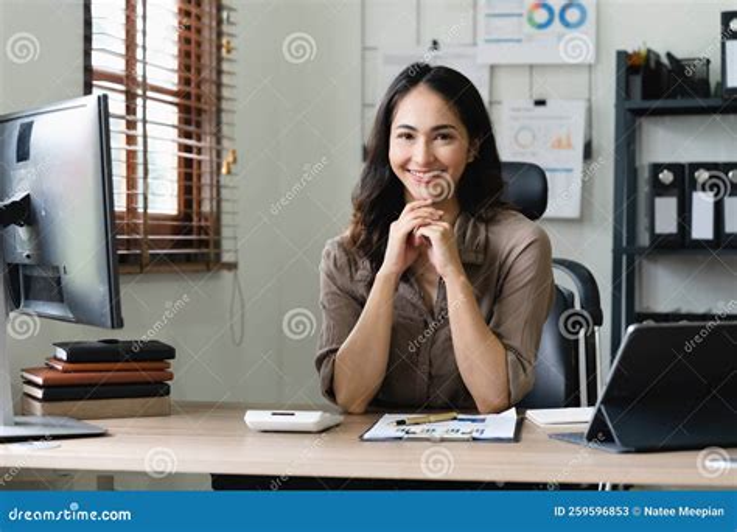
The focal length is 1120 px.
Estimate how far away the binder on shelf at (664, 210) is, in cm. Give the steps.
Opposite edges: (666, 162), (666, 248)
Physical span ≈ 26.9 cm
Span in pixels = 248 - 162 = 86 px
Distance = focal length × physical span / span in pixels = 1120 × 26.9 / 86 = 350.3 cm
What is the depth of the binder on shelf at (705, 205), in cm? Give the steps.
Opposite edges: (703, 162), (703, 248)
Physical span ≈ 26.6 cm
Span in pixels = 248 - 162 = 86 px
Distance = focal length × physical span / span in pixels = 1120 × 26.6 / 86 = 346.4 cm
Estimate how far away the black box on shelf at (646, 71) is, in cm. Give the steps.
Opposite edges: (646, 48), (646, 100)
Physical span ≈ 16.6 cm
Span in pixels = 100 - 48 = 52 px
Distance = focal length × physical span / span in pixels = 1120 × 16.6 / 52 = 357.5 cm
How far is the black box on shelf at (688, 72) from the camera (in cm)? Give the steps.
Opposite edges: (671, 52), (671, 98)
Physical span ≈ 14.6 cm
Span in pixels = 98 - 52 = 46 px
Distance = focal length × physical span / span in pixels = 1120 × 14.6 / 46 = 355.5 cm
